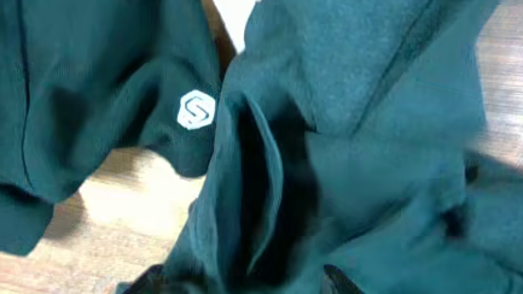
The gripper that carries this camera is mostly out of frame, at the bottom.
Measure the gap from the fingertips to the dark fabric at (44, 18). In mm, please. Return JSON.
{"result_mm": 138}
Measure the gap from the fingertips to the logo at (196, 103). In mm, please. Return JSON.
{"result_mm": 98}
